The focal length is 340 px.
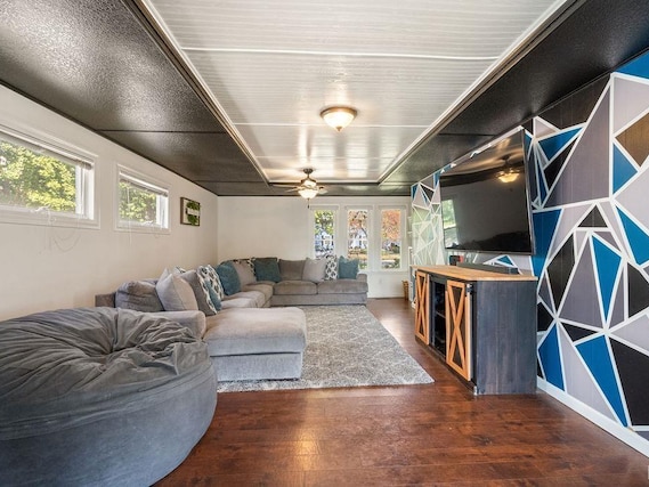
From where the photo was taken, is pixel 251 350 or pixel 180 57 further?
pixel 251 350

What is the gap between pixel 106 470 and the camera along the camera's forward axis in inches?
62.0

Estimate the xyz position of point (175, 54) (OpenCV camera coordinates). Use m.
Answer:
(-0.88, -1.13, 2.08)

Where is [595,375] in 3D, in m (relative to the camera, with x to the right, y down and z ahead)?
(1.80, 0.88, 2.21)

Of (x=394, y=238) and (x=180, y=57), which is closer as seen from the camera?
(x=180, y=57)

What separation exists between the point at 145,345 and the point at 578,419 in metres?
2.87

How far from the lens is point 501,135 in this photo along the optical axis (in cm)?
340

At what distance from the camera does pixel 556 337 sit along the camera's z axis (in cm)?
259

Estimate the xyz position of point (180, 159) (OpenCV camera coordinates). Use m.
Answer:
(-1.78, -1.05, 4.34)

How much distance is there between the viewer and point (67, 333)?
2.08 m

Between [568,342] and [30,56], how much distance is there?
392 cm

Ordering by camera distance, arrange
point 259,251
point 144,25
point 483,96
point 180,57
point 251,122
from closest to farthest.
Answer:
point 144,25 → point 180,57 → point 483,96 → point 251,122 → point 259,251

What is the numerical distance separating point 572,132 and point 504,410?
6.80ft

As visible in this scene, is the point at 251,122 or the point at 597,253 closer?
the point at 597,253

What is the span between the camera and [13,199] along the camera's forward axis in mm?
2484

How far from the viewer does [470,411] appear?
7.97 ft

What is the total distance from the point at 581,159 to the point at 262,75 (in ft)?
7.58

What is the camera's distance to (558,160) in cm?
257

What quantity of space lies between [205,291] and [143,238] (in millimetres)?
1143

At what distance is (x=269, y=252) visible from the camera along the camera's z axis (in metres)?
7.63

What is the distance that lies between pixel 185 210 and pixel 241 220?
2.10m

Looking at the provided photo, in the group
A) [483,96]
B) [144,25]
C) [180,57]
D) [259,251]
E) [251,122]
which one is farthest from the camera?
[259,251]

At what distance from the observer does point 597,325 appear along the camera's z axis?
220 cm
